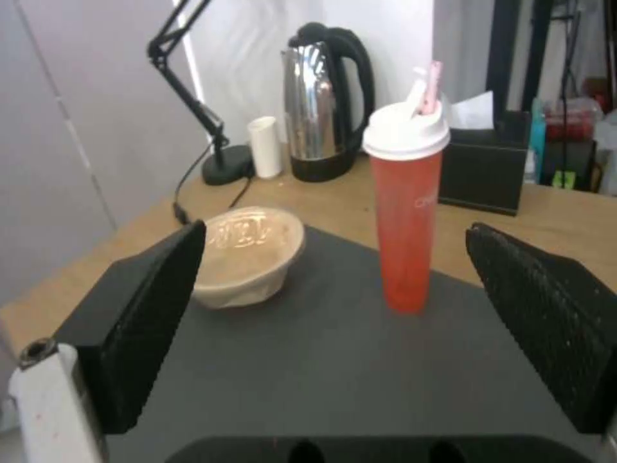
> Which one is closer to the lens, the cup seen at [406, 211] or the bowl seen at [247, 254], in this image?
cup
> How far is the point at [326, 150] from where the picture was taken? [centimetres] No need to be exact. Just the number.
69
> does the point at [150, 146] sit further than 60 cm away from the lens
Yes
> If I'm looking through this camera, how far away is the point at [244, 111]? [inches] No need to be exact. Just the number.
40
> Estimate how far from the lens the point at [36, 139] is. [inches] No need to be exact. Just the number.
36
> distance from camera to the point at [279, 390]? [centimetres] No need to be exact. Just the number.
36
